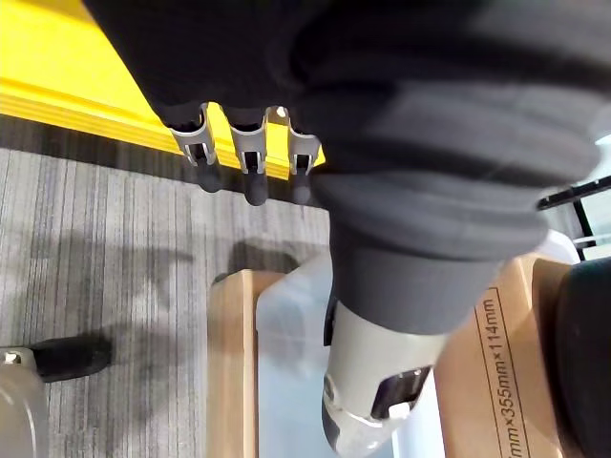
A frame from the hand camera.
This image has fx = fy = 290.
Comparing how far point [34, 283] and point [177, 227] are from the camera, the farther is point [177, 227].
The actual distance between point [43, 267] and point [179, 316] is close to 9.1 inches.
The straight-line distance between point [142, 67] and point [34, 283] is 23.0 inches.
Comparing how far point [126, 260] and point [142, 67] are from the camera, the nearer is point [142, 67].
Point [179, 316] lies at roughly 22.2 inches from the camera.
